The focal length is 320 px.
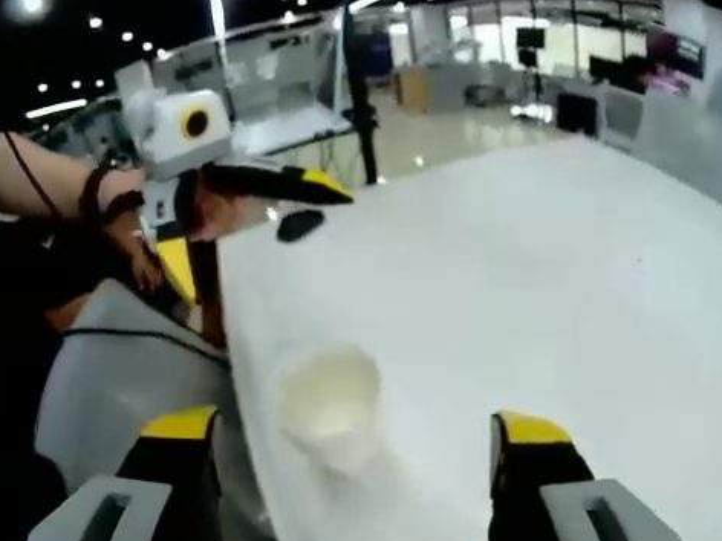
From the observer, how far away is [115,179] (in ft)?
0.78

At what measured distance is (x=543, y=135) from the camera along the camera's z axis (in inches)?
140.52

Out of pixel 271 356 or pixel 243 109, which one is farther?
pixel 243 109

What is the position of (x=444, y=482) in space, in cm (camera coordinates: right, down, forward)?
(6.8, 17.1, 21.6)

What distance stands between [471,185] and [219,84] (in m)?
5.74

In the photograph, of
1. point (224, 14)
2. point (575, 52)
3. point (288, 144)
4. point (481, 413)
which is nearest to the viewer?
point (481, 413)

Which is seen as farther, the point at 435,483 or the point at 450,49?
the point at 450,49

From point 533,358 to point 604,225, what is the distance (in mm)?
355

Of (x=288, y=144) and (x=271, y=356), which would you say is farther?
(x=288, y=144)

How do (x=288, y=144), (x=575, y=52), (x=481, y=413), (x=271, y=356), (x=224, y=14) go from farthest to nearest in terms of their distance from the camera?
1. (x=224, y=14)
2. (x=575, y=52)
3. (x=288, y=144)
4. (x=271, y=356)
5. (x=481, y=413)

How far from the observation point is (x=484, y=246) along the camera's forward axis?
1.516 ft

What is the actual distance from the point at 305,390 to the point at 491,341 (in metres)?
0.22

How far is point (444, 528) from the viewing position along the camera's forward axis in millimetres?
184

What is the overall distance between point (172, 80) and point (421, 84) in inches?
168.54

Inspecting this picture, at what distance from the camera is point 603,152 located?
77.3 centimetres

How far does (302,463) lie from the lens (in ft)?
0.81

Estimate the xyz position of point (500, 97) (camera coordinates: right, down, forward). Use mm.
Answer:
(2255, -2782, 4334)

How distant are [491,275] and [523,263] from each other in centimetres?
5.9

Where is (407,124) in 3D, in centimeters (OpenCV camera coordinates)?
(68.0, -210.4, 432.4)

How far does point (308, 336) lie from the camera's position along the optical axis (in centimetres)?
37.2

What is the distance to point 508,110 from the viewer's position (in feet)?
14.98

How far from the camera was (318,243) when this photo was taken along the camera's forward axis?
1.766 ft

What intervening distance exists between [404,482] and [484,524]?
7.7cm
